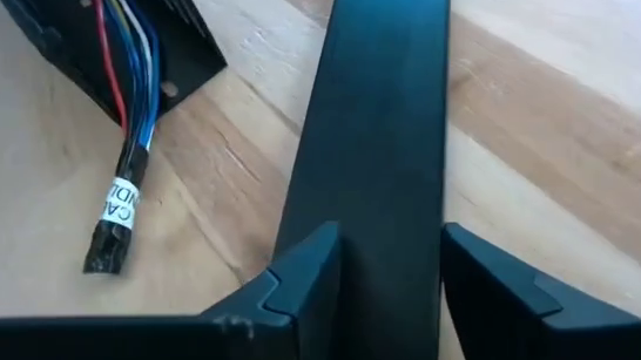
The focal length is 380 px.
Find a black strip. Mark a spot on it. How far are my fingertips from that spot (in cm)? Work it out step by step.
Where the fingertips would meet: pixel (395, 239), depth ≈ 10.9 cm
Black strip: pixel (365, 184), depth ≈ 12.3 cm
Forward = object depth - fingertip depth = 12.3 - 10.9 = 1.4 cm
Right of the fingertips ≈ -0.8 cm
Down from the fingertips ≈ -1.5 cm
Straight-line distance = √(forward² + right² + down²) = √(1.4² + (-0.8)² + (-1.5)²) = 2.2 cm
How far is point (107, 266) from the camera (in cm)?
12.7
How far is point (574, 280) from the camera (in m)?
0.109
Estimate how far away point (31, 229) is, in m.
0.150
